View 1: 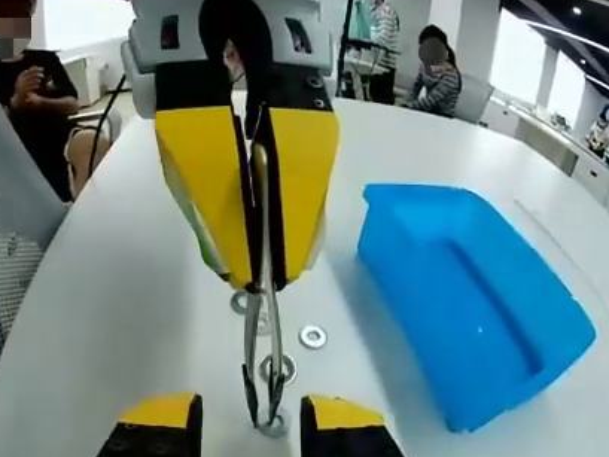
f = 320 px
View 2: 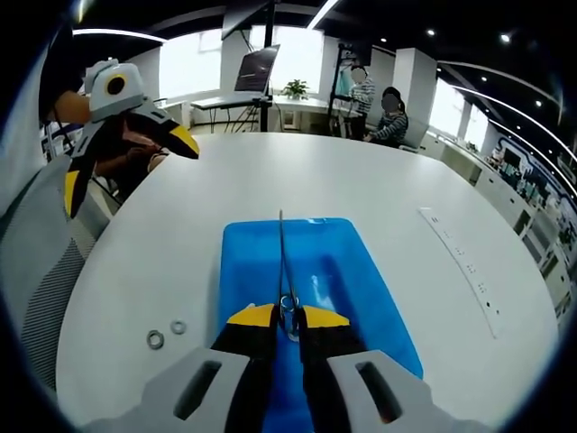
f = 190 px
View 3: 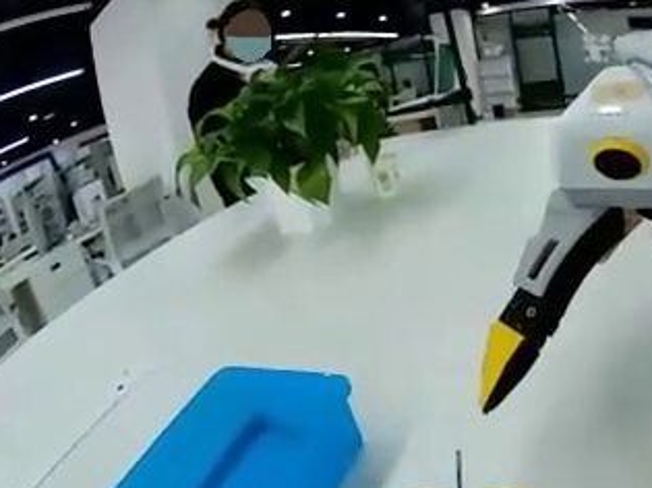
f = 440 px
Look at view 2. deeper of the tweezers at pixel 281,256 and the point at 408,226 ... The point at 408,226
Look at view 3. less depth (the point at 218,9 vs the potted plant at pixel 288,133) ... The potted plant at pixel 288,133
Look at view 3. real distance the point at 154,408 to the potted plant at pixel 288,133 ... 0.450 metres
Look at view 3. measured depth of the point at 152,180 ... 2.545 metres
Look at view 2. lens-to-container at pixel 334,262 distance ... 0.199 metres
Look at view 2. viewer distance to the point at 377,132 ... 1.748 metres
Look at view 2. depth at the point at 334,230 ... 0.189 metres
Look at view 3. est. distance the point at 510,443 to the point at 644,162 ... 0.183 metres
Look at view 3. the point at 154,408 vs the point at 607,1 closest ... The point at 154,408
